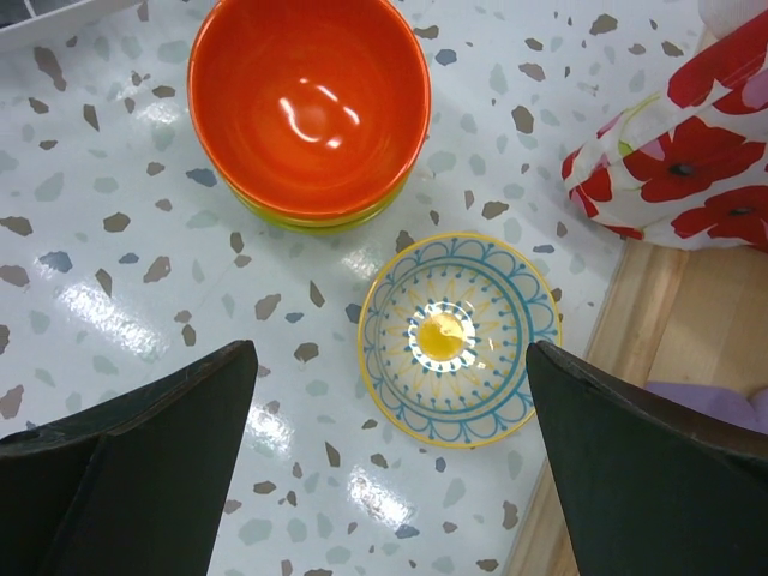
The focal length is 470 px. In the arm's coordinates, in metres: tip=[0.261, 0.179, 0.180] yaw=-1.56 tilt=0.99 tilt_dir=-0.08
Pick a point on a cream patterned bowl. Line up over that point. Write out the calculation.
Cream patterned bowl: at (454, 311)
Where the gripper would land: (361, 349)
Gap right in the picture ≈ 0.066 m
Gap up in the picture ≈ 0.025 m
Picture right, in the arm's axes = (cos(yaw), sin(yaw)) = (cos(-1.56), sin(-1.56)) = (0.011, -1.000)
Picture up, in the arm's axes = (-sin(yaw), cos(yaw)) = (1.000, 0.011)
Move = gap right × picture right + gap up × picture up = 0.066 × (0.011, -1.000) + 0.025 × (1.000, 0.011) = (0.026, -0.066) m
Target = tip + move = (0.261, 0.179) + (0.026, -0.066) = (0.287, 0.113) m
Length of the move = √(0.026² + (-0.066)²) = 0.071 m
Lined up before moving (within 0.02 m)? 0.071 ≥ 0.02, so no
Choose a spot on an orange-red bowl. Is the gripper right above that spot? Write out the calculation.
Orange-red bowl: at (307, 90)
Where the gripper would land: (361, 349)
Gap right in the picture ≈ -0.032 m
Gap up in the picture ≈ 0.133 m
Picture right, in the arm's axes = (cos(yaw), sin(yaw)) = (cos(-1.56), sin(-1.56)) = (0.011, -1.000)
Picture up, in the arm's axes = (-sin(yaw), cos(yaw)) = (1.000, 0.011)
Move = gap right × picture right + gap up × picture up = -0.032 × (0.011, -1.000) + 0.133 × (1.000, 0.011) = (0.133, 0.033) m
Target = tip + move = (0.261, 0.179) + (0.133, 0.033) = (0.394, 0.212) m
Length of the move = √(0.133² + 0.033²) = 0.137 m
Lined up (within 0.02 m)? 0.137 ≥ 0.02, so no
